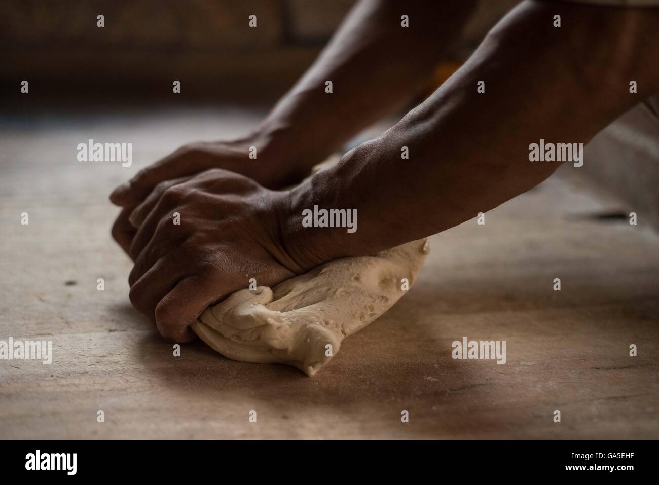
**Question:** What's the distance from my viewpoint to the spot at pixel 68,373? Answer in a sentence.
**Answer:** The camera sees the spot at pixel 68,373 at a depth of 29.0 inches.

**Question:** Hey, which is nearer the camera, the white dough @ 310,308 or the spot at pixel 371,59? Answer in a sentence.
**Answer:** Out of the white dough @ 310,308 and the spot at pixel 371,59, closest to the camera is the white dough @ 310,308.

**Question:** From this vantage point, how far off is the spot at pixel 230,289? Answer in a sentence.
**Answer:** Relative to the camera, the spot at pixel 230,289 sits at a depth of 29.5 inches.

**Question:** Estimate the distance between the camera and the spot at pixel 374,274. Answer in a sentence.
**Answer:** Looking through the camera, the spot at pixel 374,274 is about 30.5 inches away.

